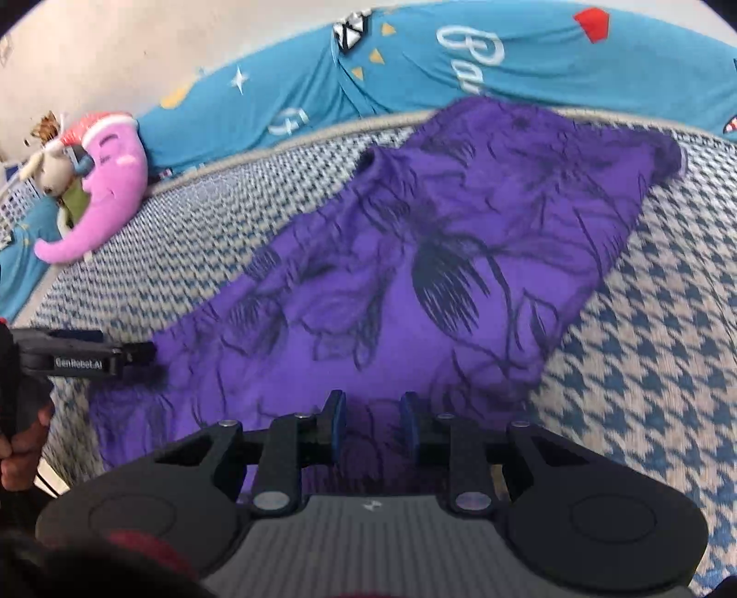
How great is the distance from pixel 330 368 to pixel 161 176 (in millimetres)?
664

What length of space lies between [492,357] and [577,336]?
0.058 meters

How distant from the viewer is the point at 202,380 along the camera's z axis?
8.07 inches

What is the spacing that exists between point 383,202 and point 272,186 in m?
0.212

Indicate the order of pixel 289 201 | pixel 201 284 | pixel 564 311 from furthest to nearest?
pixel 289 201 > pixel 201 284 > pixel 564 311

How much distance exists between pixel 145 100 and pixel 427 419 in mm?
901

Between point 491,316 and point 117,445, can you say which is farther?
point 117,445

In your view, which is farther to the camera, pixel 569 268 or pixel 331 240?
pixel 331 240

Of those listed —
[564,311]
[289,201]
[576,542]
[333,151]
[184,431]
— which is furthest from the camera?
[333,151]

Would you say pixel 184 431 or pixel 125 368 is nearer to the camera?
pixel 184 431

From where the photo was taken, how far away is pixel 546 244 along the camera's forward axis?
0.161m

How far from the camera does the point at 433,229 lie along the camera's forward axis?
0.657 ft

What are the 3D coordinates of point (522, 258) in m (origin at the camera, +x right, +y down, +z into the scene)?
(0.078, -0.031, 0.163)

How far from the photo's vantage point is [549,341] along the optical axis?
0.147 metres

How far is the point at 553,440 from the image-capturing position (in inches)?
2.95

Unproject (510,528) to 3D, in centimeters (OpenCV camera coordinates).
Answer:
(2.4, 3.6, 4.7)

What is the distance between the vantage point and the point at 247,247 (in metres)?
0.321

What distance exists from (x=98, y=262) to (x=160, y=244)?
189 millimetres

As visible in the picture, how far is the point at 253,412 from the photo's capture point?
0.176 metres

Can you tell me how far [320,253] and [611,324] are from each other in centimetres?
19.1

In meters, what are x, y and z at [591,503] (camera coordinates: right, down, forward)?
(0.042, 0.035, 0.048)

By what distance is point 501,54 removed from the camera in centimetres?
31.5

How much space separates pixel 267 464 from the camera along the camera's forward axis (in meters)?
0.069
